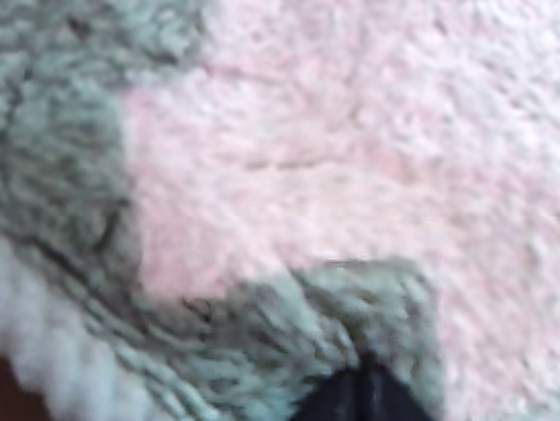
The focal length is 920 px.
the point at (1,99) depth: 0.12 m.
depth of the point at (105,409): 0.12 m.
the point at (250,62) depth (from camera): 0.13 m.
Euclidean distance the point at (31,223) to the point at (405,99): 0.05 m.
